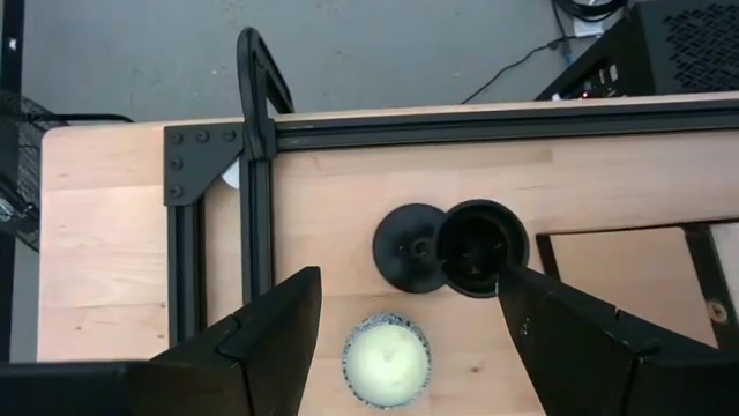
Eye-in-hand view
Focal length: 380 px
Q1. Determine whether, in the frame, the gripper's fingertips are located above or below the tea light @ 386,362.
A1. Above.

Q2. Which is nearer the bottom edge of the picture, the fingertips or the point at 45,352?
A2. The point at 45,352.

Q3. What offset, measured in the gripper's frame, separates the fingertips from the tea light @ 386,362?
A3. 0.1 centimeters left; 12.6 centimeters down; 10.6 centimeters forward.

